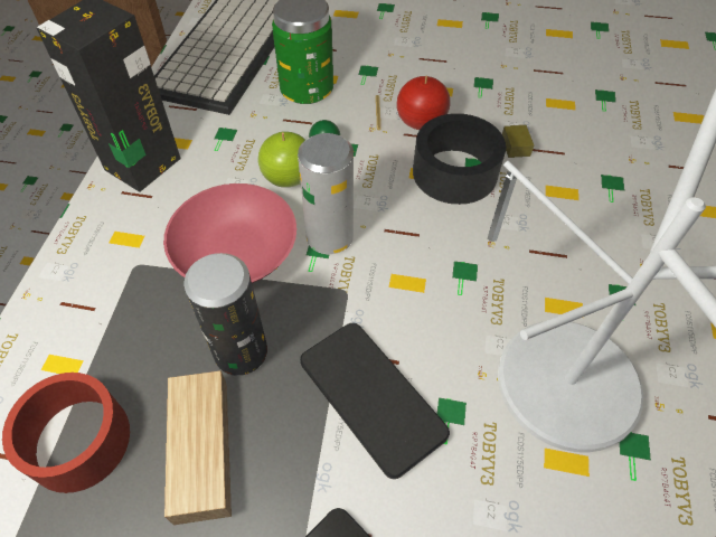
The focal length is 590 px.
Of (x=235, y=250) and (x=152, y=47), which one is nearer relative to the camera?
(x=235, y=250)

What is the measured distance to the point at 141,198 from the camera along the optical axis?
699 mm

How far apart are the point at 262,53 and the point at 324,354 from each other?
1.589ft

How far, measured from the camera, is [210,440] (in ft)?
1.64

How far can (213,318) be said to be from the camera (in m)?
0.47

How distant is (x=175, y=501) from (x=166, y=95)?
0.54 metres

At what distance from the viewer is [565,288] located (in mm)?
630

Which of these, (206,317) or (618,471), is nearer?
(206,317)

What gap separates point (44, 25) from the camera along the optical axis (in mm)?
566

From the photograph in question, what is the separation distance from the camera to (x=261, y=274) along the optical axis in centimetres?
61.7

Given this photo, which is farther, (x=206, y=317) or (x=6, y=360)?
(x=6, y=360)

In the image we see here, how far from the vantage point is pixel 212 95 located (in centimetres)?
78.2

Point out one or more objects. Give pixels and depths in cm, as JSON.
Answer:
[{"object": "keyboard", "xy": [219, 56], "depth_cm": 83.1}, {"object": "block", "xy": [197, 449], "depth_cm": 49.5}]

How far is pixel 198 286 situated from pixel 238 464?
0.553ft

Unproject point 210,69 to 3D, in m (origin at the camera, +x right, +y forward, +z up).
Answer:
(-0.204, 0.814, 0.275)

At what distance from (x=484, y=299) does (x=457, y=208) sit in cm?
12.5

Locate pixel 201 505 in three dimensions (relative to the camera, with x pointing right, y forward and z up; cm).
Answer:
(-12.5, 47.0, -19.0)

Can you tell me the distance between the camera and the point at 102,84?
1.915ft
